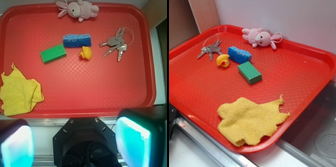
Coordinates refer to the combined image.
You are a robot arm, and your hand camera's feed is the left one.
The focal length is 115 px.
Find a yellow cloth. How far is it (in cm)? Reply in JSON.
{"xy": [18, 91], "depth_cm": 27.6}
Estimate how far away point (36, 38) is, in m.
0.296
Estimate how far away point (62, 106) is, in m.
0.284
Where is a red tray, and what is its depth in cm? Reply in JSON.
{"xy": [109, 94], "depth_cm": 28.7}
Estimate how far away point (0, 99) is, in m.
0.275
